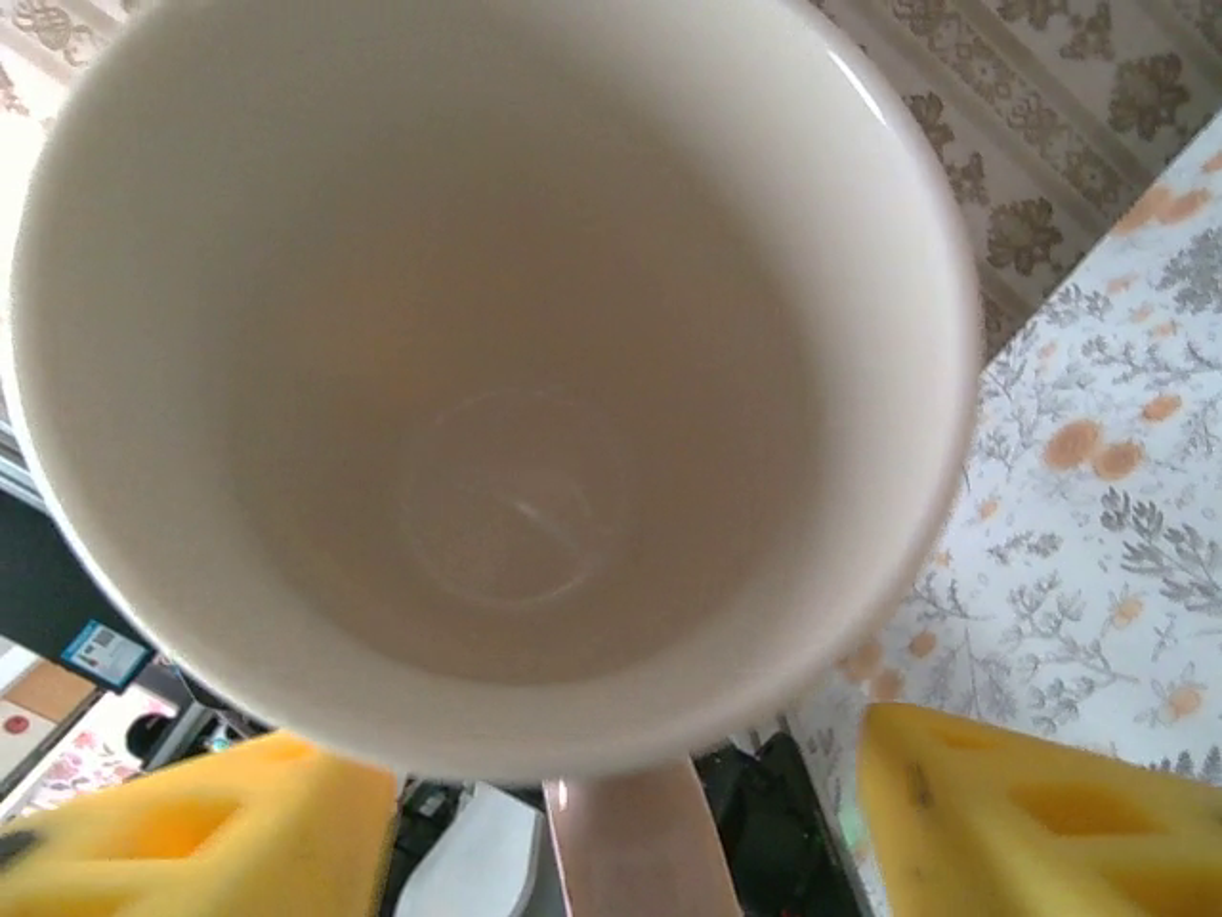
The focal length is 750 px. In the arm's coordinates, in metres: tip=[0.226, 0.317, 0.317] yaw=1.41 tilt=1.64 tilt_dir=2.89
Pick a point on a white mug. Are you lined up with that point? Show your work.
White mug: pixel (493, 371)
Spot straight below the gripper: (626, 742)
Error right in the picture: about 0.018 m (as if seen from straight overhead; perspective puts the point's pixel left of the landing spot)
Error up in the picture: about 0.039 m
Picture right, in the arm's axes = (cos(yaw), sin(yaw)) = (cos(1.41), sin(1.41)) = (0.160, 0.987)
Picture up, in the arm's axes = (-sin(yaw), cos(yaw)) = (-0.987, 0.160)
Move = error right * picture right + error up * picture up = 0.018 * (0.160, 0.987) + 0.039 * (-0.987, 0.160) = (-0.036, 0.024) m
Target = tip + move = (0.226, 0.317) + (-0.036, 0.024) = (0.190, 0.341) m
Distance to move = sqrt((-0.036)^2 + 0.024^2) = 0.043 m
Lined up (within 0.02 m)? 0.043 >= 0.02, so no
